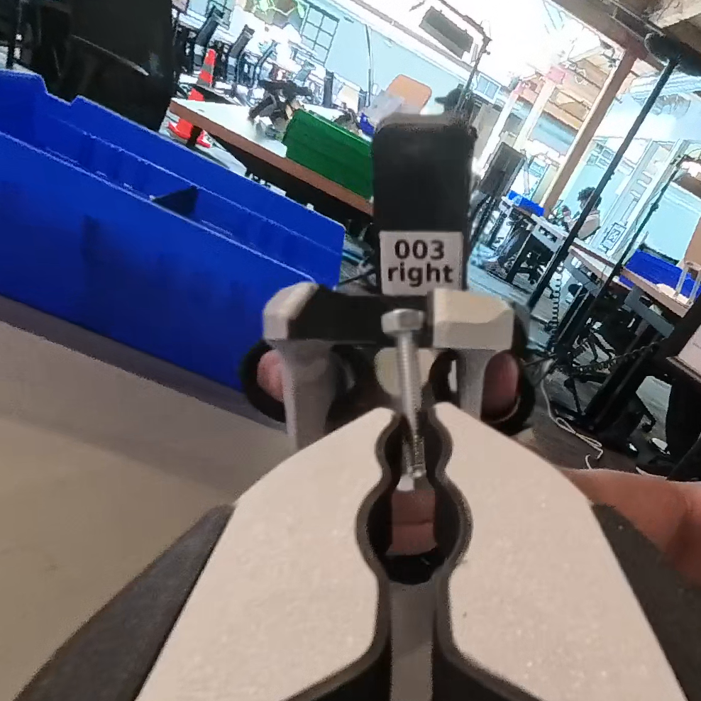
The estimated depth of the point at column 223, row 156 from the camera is 294.9 centimetres.
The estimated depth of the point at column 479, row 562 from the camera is 7.7 centimetres.
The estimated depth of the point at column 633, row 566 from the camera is 7.4 centimetres.
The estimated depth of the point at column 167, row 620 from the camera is 7.3 centimetres.
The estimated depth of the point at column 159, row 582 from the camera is 7.9 centimetres.
